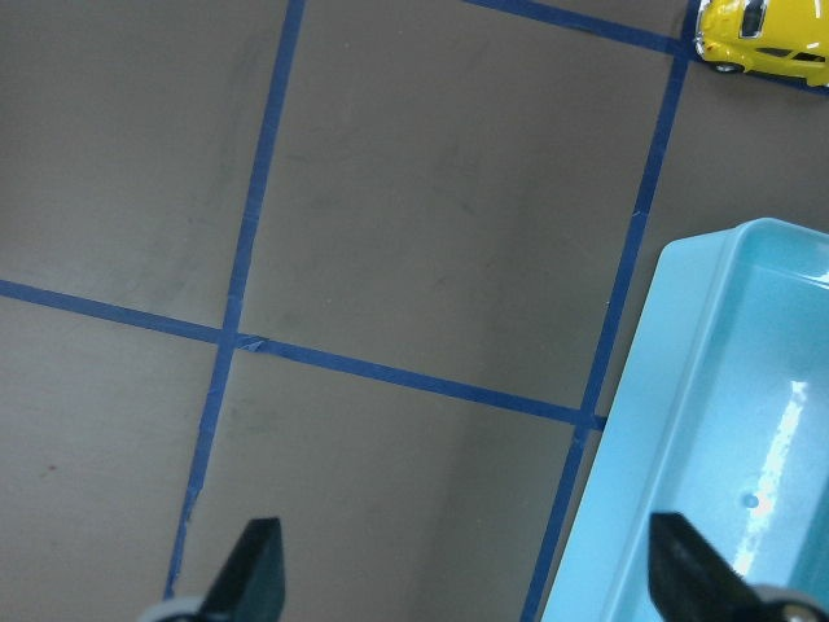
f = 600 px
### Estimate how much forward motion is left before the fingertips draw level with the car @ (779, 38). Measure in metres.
0.200 m

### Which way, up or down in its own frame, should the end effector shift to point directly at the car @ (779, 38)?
Up

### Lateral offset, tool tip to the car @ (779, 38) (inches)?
Right: 7.5 in

